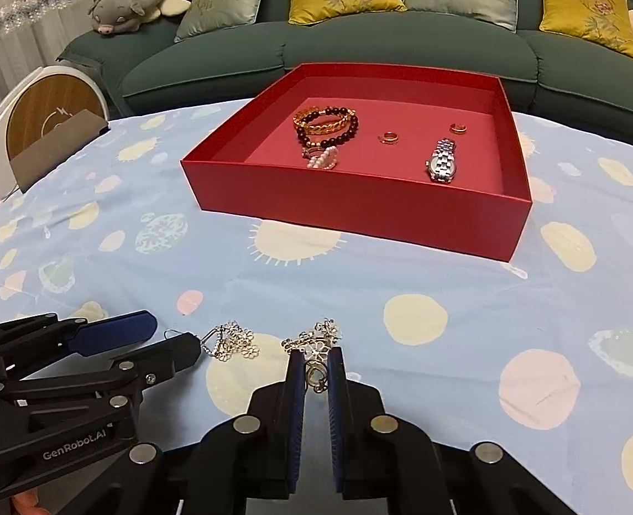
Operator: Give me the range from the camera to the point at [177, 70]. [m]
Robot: Maybe 0.96 m.
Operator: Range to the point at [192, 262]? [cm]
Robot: Depth: 23 cm.
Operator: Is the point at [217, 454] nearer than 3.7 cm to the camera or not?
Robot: no
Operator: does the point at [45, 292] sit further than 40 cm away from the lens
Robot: no
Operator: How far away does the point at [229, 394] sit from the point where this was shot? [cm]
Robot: Looks like 16 cm.
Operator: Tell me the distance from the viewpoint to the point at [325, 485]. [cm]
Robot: The camera is 12 cm from the point at [325, 485].
